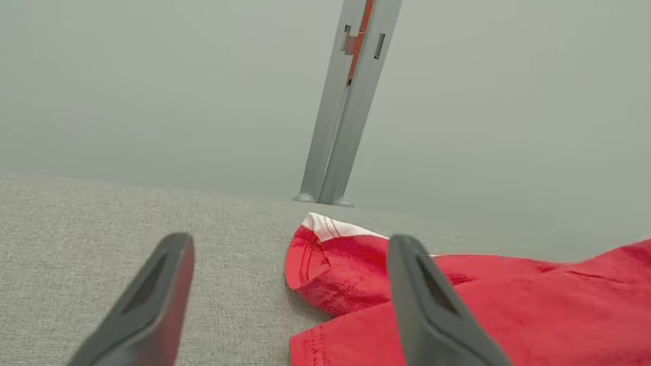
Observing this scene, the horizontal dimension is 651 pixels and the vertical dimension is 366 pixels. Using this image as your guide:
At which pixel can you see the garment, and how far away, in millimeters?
(585,360), 263 millimeters

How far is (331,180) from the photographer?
79.6 cm

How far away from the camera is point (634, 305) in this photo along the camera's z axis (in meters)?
0.31

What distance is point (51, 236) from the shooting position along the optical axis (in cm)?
31.4

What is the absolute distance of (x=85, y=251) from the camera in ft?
1.00

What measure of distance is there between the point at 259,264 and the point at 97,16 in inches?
18.40

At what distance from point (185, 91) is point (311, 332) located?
1.670ft

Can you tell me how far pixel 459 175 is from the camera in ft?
2.75

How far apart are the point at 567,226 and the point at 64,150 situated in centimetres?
86.1

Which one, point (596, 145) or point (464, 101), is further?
point (596, 145)

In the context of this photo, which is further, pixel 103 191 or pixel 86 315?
pixel 103 191

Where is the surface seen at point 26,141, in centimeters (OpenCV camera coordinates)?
(-43.0, -6.2, 66.6)

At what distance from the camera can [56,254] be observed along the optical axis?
0.969ft

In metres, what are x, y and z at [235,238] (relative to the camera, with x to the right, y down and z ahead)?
(-0.069, 0.042, 0.365)

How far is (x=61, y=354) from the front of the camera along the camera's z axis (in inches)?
8.90

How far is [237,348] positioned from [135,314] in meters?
0.19

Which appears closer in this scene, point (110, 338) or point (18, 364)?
point (110, 338)

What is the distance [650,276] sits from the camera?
0.34m
